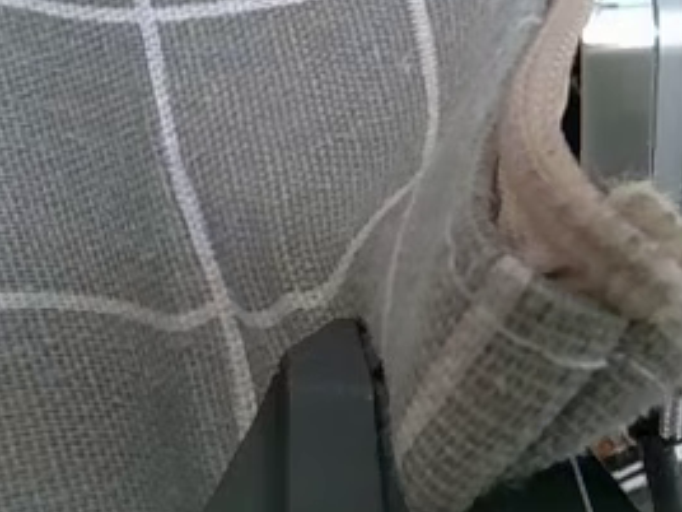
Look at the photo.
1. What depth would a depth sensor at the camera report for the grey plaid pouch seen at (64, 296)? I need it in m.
The grey plaid pouch seen at (64, 296) lies at roughly 0.10 m from the camera.
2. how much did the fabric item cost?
the photo doesn't show what it cost.
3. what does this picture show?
a close-up of grey woven fabric with white grid lines and a pale beige edge, with a dark gripper finger against it at the bottom.
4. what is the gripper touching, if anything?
looks like the grey checked fabric
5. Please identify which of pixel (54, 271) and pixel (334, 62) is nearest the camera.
Of the two, pixel (54, 271) and pixel (334, 62), the one nearest the camera is pixel (54, 271).
